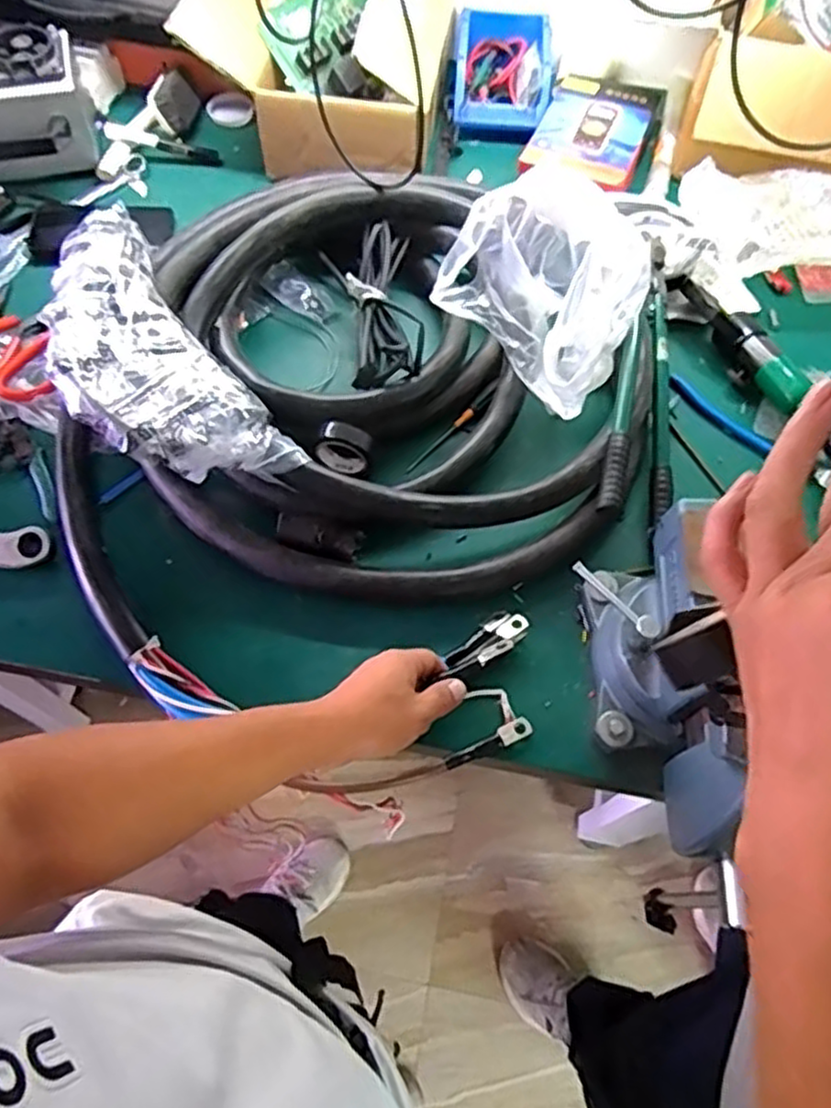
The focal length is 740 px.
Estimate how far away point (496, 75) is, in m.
0.97
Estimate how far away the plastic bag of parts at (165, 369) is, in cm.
67.2
